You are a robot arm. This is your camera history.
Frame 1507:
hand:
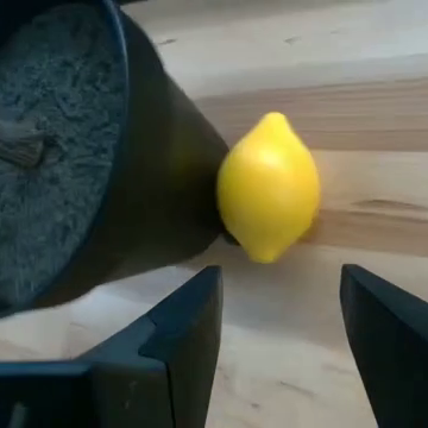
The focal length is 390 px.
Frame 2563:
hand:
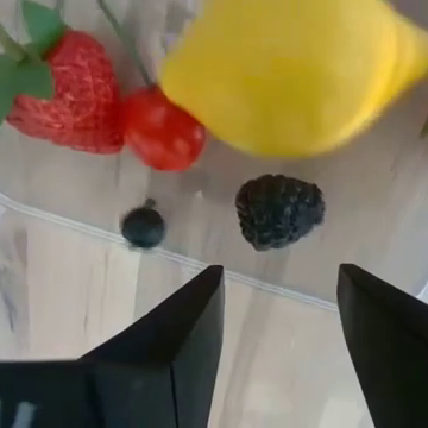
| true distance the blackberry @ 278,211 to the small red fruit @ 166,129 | 42 mm. |
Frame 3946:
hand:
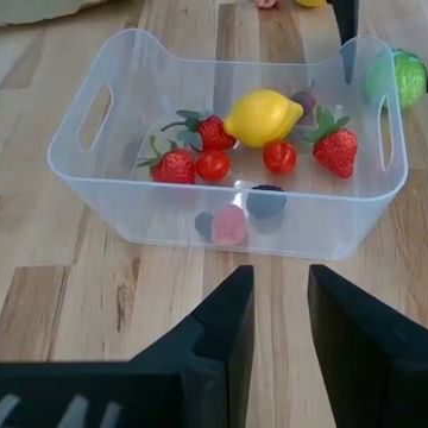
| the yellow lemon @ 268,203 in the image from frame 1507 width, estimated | 48 mm. |
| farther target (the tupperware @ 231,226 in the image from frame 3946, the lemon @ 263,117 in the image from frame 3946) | The lemon. |
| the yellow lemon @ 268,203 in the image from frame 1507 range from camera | 151 mm. |
